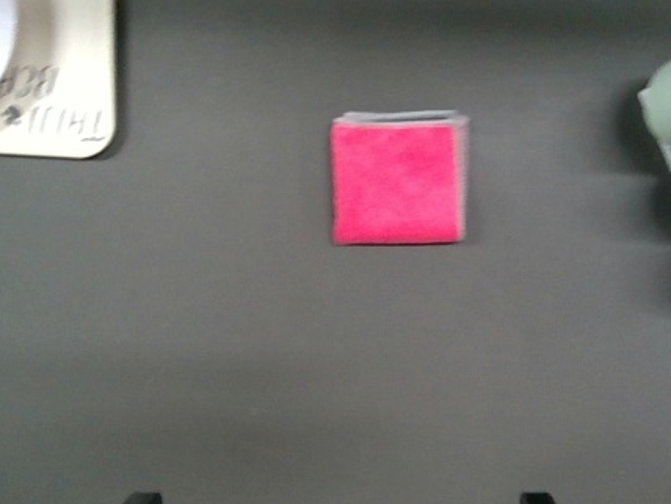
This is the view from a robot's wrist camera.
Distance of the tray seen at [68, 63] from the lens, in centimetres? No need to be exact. 62 cm, roughly.
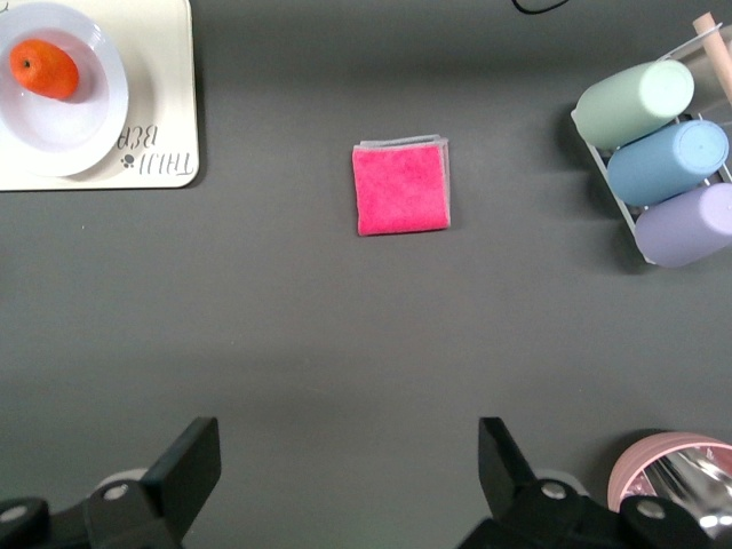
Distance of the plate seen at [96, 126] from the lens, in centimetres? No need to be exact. 62 cm, roughly.
